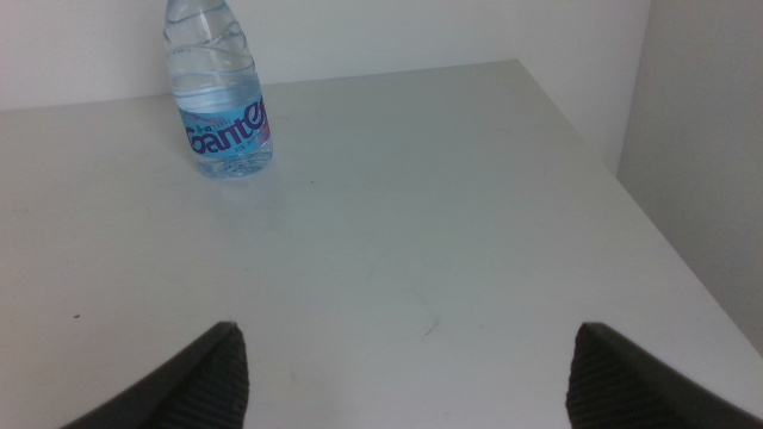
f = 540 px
What left-right shift would put the TCP in line with the bottle? Answer: 0.135 meters to the left
The bottle: how far above or below the gripper axis, as the wrist camera sees it? Answer: 0.040 meters up
How far forward along the gripper's axis does the bottle sit relative to the gripper's fingertips? Answer: 0.318 meters
